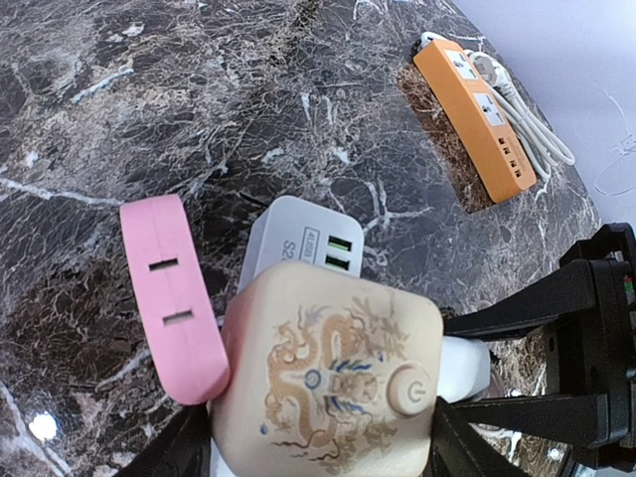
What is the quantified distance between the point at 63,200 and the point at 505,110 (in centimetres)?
39.4

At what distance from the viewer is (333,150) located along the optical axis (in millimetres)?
210

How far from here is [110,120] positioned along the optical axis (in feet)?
0.512

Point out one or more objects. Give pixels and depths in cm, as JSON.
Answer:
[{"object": "white USB charging strip", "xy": [298, 234], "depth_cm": 15.0}, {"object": "pink two-slot adapter", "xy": [174, 298], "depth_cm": 7.1}, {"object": "orange power strip", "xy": [475, 124], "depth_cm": 25.7}]

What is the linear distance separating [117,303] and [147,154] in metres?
0.077

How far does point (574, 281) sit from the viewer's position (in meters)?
0.102

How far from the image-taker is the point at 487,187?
10.51 inches

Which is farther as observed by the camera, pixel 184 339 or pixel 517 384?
pixel 517 384

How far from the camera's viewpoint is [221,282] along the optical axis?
0.160 m

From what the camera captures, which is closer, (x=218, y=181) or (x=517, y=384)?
(x=218, y=181)

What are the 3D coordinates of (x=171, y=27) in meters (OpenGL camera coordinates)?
(-0.093, 0.143, -0.187)

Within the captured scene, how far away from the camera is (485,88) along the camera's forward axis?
271 mm

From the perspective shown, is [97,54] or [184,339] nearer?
[184,339]

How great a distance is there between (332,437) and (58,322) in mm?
131

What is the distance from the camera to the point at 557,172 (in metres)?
0.366

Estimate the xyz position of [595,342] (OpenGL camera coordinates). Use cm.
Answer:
(11.0, -3.9, -9.5)

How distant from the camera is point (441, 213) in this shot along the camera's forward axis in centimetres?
23.7

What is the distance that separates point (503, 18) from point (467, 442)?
0.558 m
